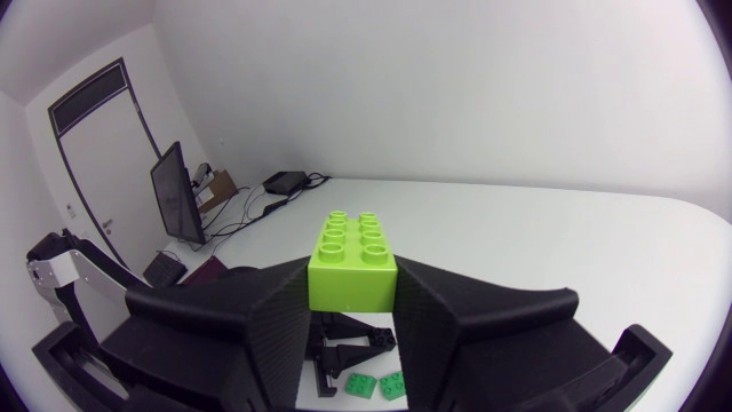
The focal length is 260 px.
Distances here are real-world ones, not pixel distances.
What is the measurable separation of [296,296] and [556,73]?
56.0 centimetres

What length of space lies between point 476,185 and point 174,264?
3.655 feet

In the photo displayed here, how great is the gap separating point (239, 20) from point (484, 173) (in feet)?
3.682

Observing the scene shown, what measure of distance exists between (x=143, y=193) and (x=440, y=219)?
2776 mm

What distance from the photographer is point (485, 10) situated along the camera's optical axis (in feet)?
1.237

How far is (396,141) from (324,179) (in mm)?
417

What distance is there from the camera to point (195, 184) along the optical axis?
3.677 feet

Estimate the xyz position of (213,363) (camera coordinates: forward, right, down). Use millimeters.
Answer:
(29, -22, 26)

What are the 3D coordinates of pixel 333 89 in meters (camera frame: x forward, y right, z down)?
(0.783, -0.073, -0.327)

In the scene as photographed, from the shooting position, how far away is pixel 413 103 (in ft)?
2.073

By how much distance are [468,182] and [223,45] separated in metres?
1.294

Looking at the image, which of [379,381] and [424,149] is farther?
[424,149]

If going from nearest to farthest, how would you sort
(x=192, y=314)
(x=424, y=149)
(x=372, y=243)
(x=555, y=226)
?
(x=192, y=314), (x=372, y=243), (x=555, y=226), (x=424, y=149)

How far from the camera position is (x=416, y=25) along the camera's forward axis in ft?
1.624

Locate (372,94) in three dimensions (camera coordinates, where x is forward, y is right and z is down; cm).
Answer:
(69.8, 4.5, -27.7)

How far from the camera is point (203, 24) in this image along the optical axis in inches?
42.50

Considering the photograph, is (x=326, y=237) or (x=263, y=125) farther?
(x=263, y=125)

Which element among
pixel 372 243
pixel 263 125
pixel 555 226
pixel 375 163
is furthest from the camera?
pixel 263 125

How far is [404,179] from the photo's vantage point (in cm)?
80.9

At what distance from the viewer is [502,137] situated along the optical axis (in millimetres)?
520

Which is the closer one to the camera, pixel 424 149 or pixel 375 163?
pixel 424 149

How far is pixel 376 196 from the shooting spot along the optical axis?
767mm

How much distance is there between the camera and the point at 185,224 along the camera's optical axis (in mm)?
883
